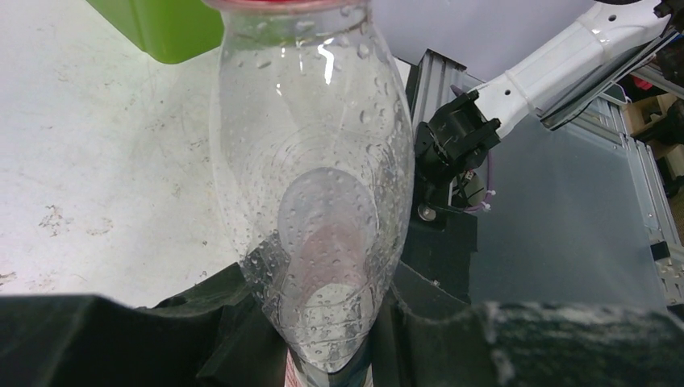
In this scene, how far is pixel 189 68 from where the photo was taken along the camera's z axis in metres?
0.527

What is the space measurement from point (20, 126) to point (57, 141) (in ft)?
0.147

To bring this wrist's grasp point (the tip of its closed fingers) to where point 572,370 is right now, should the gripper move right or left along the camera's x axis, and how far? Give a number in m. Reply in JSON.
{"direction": "right", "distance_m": 0.025}

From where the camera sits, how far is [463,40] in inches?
26.97

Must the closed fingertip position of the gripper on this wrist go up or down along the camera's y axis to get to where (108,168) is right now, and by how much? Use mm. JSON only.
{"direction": "up", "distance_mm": 53}

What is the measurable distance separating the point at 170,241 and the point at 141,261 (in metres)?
0.036

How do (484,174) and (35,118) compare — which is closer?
(35,118)

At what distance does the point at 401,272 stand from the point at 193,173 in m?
0.411

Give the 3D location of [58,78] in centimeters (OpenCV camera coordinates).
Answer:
(-37.2, -15.8, 45.6)

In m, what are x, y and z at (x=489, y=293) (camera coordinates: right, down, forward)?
(0.212, 0.136, 0.494)

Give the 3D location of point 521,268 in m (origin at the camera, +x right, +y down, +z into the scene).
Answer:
(0.281, 0.109, 0.537)

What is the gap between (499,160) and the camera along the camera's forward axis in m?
0.639

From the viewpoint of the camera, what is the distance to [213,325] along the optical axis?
0.194ft

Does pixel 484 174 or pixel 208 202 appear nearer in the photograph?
pixel 208 202

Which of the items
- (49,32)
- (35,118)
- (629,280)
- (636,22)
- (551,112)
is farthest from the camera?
(551,112)

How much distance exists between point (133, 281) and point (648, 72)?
1432 millimetres

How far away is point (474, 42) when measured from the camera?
68.1 centimetres

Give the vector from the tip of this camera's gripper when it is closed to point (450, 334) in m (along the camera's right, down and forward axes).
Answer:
(0.019, 0.000, -0.107)

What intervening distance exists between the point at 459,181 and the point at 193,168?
1.347ft

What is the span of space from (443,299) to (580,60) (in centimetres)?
42.6

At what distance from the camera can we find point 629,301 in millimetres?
571

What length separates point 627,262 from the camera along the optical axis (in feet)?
2.017

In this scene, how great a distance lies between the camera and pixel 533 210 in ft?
1.988

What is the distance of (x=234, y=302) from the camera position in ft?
0.242

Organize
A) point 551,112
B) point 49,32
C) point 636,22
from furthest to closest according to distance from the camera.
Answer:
point 551,112 > point 49,32 > point 636,22

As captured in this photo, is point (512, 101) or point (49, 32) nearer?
point (512, 101)

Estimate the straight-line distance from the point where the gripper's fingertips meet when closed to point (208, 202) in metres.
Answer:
0.329
